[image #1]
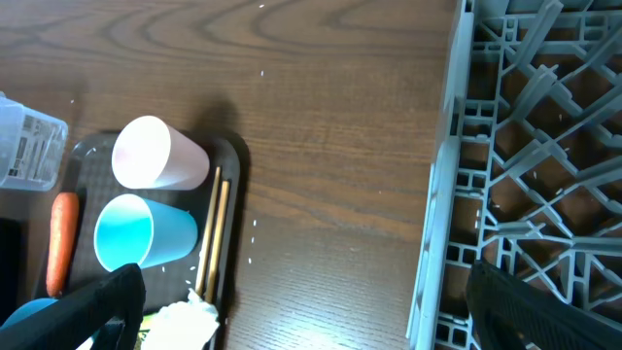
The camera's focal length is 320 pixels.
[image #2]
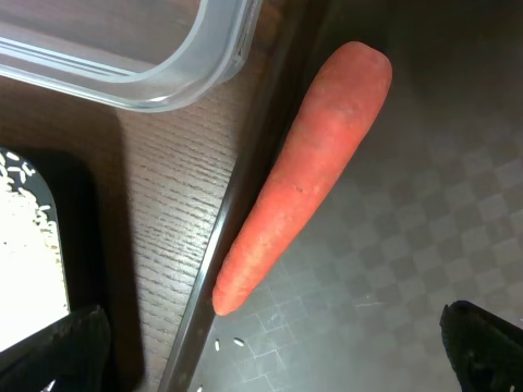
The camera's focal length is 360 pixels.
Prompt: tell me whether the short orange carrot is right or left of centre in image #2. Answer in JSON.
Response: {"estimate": "right"}

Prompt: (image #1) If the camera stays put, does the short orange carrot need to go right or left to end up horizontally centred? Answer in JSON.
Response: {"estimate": "right"}

